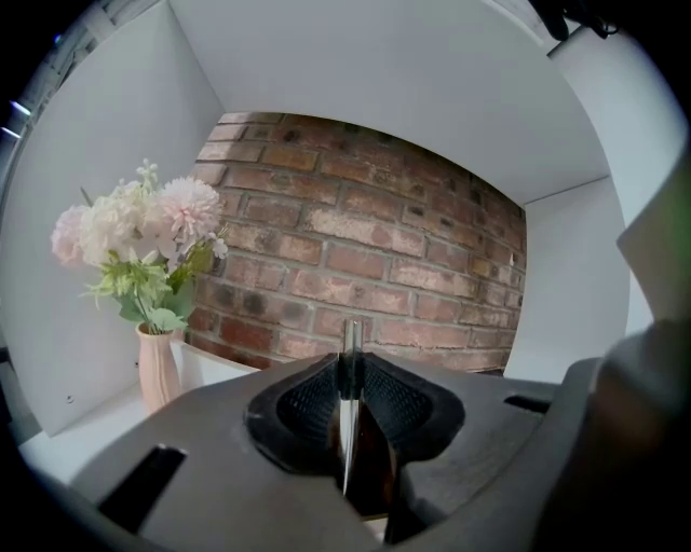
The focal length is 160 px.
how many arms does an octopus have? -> an octopus has eight arms.
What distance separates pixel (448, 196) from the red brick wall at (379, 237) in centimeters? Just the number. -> 20.7
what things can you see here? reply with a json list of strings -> ["gripper", "vase", "flowers", "brick wall", "white panels"]
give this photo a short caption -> robot gripper in a white booth with a brick backdrop
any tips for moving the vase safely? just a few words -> grip the body gently and keep it upright
